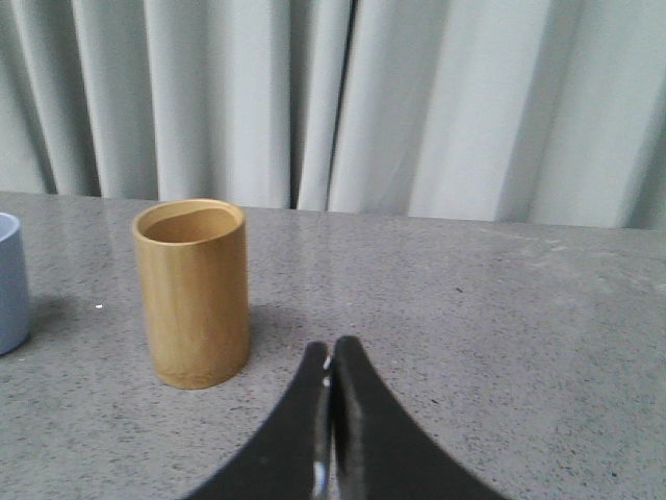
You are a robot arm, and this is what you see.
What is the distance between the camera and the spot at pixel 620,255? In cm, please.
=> 63.3 cm, roughly.
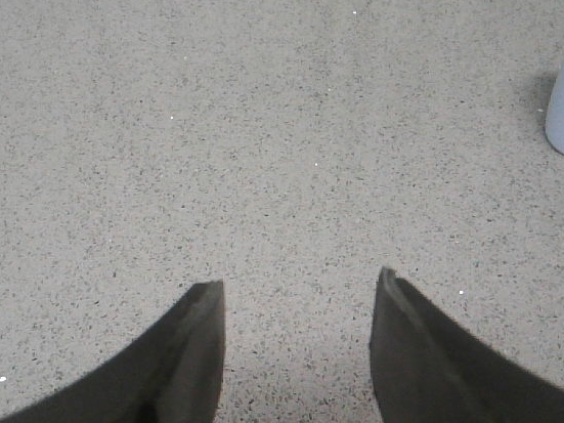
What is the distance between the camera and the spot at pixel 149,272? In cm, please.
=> 36.1 cm, roughly.
